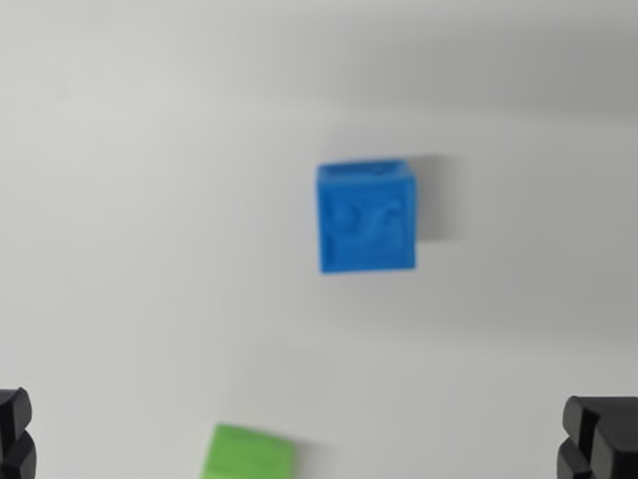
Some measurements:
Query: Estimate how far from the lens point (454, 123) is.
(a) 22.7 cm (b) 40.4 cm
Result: b
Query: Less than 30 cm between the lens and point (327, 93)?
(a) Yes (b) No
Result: b
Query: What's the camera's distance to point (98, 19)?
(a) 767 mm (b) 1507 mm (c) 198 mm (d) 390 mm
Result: d
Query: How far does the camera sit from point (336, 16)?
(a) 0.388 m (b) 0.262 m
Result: a
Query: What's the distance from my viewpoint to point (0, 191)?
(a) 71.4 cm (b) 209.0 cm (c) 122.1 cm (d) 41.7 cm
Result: d
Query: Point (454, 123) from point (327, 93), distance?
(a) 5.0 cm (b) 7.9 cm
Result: b
